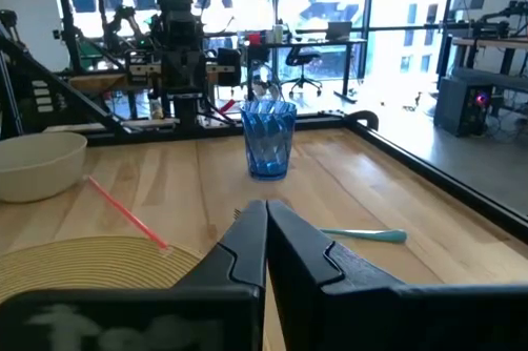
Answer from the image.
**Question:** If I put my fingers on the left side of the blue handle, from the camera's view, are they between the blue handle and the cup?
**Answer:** yes

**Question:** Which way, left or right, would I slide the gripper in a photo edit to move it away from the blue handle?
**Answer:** left

